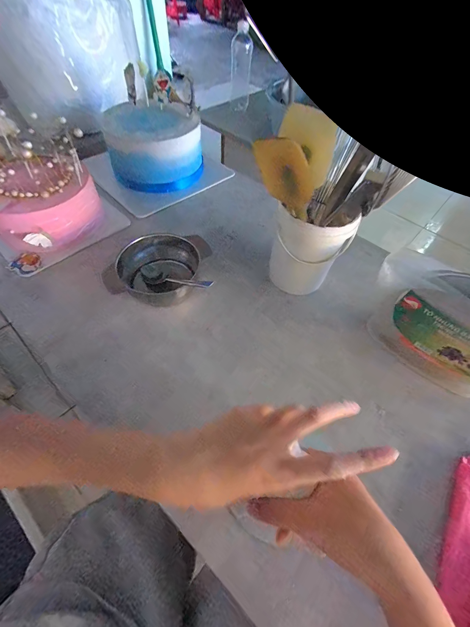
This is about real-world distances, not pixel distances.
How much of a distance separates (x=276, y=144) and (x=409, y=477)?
0.383 m

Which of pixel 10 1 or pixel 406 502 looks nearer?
pixel 406 502

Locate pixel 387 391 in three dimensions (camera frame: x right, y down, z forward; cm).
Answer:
(20.6, 10.6, 37.4)

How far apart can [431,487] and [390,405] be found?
92mm

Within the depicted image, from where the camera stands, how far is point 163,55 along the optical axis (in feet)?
6.390

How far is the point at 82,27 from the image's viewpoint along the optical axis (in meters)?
0.609

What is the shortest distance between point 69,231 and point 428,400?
1.988ft

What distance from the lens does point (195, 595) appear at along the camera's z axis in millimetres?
309

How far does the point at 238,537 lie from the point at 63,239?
19.78 inches

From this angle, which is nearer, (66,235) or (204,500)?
(204,500)

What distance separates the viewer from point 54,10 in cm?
58.2

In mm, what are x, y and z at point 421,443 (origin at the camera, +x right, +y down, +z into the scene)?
(227, 158, 337)

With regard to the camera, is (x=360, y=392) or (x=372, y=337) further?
(x=372, y=337)

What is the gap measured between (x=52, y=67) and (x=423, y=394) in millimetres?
1031

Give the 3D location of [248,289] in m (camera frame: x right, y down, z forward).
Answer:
(0.021, -0.038, 0.449)

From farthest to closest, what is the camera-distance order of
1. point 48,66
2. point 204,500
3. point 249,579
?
point 48,66 > point 249,579 > point 204,500

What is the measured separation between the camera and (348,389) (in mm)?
379

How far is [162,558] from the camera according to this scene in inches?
13.20

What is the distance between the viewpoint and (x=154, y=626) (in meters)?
0.289

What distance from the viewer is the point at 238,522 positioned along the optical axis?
0.284 metres

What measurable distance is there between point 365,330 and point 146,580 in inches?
16.61

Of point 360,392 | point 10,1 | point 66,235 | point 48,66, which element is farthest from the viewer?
point 48,66

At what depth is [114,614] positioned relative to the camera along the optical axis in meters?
0.293
